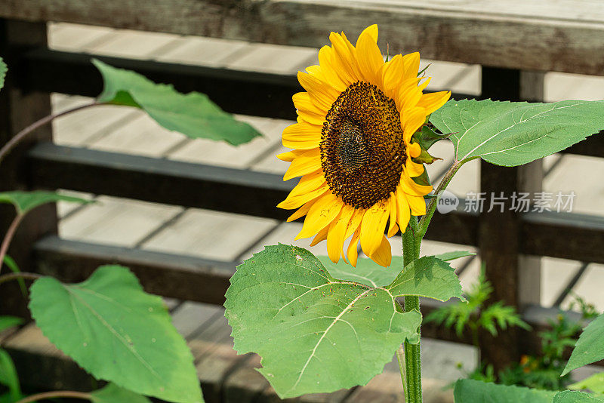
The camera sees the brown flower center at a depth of 109.9 cm.
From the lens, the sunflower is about 110.2 cm away.
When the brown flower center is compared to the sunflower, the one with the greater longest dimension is the sunflower.
